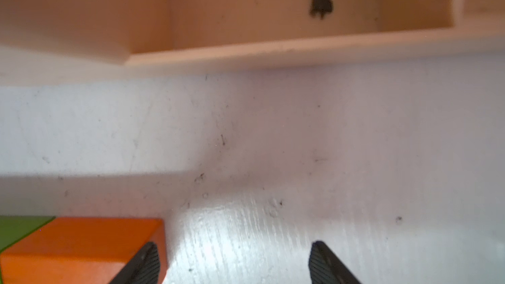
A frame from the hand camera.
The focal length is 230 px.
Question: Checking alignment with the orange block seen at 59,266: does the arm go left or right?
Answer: left

